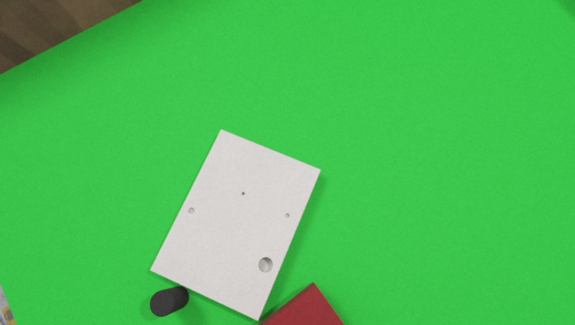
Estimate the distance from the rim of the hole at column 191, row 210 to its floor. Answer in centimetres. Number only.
0.5

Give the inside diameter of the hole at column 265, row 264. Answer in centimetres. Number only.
2.0

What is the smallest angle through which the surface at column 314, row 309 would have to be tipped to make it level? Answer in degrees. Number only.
0

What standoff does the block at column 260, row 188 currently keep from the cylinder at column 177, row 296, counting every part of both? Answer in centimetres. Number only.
0.6

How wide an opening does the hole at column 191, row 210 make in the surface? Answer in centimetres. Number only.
0.9

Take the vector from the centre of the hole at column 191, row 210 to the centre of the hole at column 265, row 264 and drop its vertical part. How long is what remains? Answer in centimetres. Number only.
12.6

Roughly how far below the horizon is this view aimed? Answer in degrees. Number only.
75

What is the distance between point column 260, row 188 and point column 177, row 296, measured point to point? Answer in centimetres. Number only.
17.1

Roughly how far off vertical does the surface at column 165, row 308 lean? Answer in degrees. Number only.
90

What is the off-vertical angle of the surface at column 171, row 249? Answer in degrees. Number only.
90

